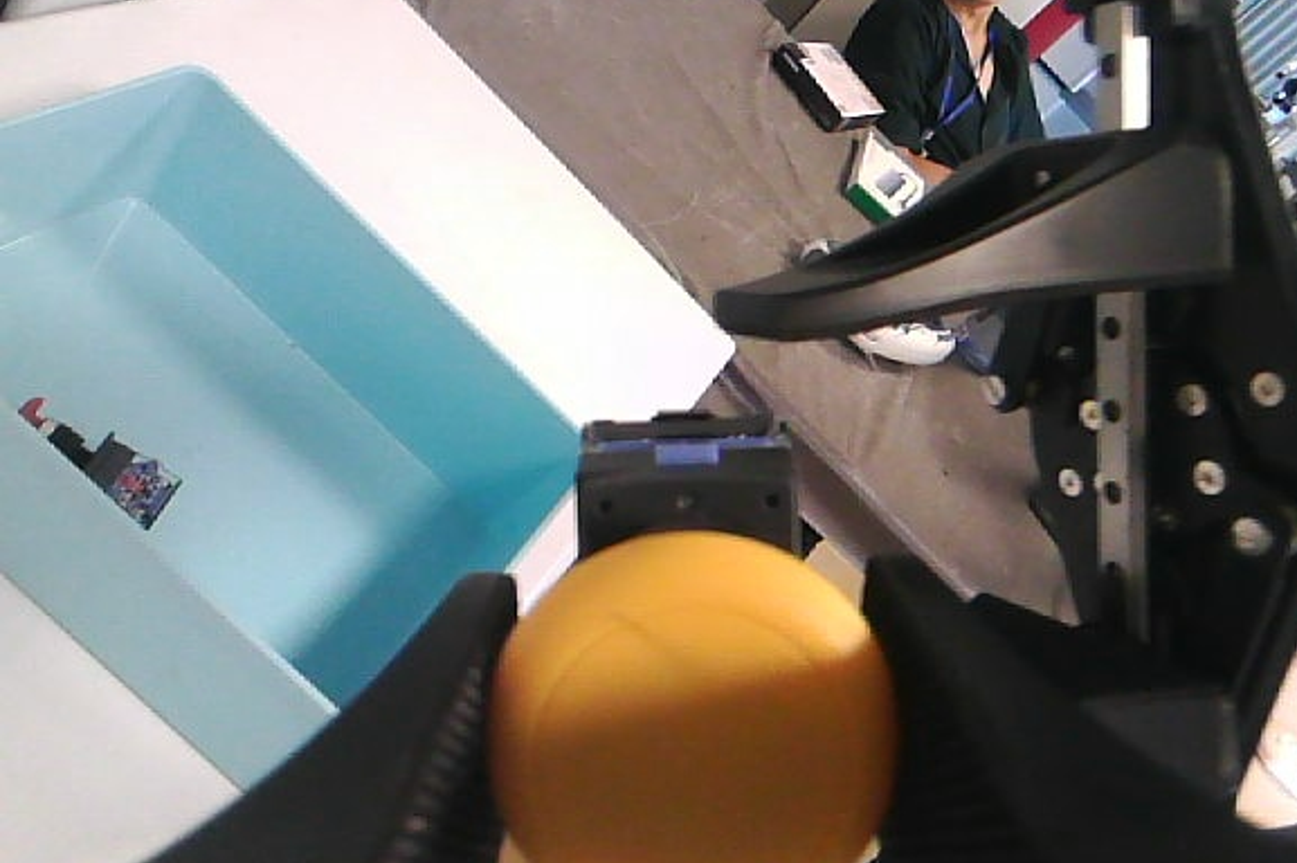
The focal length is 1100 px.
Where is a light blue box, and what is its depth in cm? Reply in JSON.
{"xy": [203, 309], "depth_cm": 64.6}
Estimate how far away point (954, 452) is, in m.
1.173
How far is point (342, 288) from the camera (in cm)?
65.8
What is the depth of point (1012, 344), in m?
0.226
